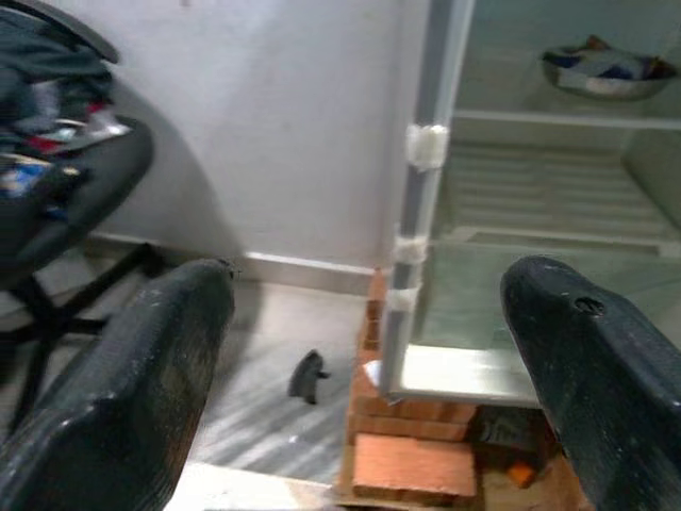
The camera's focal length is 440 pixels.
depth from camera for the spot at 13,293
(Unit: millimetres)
842 millimetres, roughly.
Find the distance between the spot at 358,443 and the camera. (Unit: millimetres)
Somewhere near 784 millimetres.
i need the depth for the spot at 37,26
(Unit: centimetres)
75.2 centimetres from the camera.
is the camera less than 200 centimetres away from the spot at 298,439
yes
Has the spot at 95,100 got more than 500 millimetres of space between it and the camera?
yes
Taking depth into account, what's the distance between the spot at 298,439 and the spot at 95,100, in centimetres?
The distance is about 73.5 centimetres.
